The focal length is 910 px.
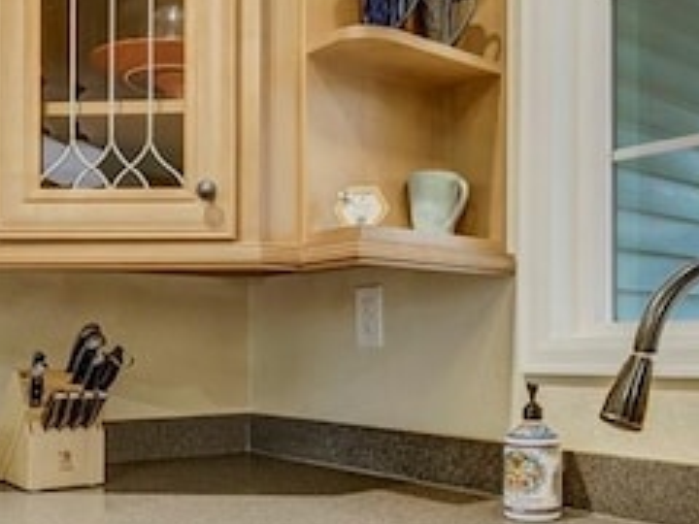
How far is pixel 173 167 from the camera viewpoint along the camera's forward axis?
1.53m

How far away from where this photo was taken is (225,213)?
1.50 m

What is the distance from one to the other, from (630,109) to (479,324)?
0.44 metres

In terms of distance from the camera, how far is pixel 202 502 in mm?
1474

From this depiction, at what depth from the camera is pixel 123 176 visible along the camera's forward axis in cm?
153

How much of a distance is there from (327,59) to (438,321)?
19.3 inches

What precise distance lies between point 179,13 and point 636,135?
30.5 inches

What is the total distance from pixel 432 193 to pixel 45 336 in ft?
2.82

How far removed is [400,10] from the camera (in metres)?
1.53

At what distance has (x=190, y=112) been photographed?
1.52 metres

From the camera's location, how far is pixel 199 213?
1.50 meters

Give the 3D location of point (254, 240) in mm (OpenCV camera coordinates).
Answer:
(-147, -29, 1494)

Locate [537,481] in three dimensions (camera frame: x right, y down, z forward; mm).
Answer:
(279, 326, 1298)

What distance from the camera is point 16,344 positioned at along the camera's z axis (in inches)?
72.9

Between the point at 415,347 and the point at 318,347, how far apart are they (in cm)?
31

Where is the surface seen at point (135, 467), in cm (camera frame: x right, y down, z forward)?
(-44, 43, 189)

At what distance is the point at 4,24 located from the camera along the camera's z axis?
1537 millimetres

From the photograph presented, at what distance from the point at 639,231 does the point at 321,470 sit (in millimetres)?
777
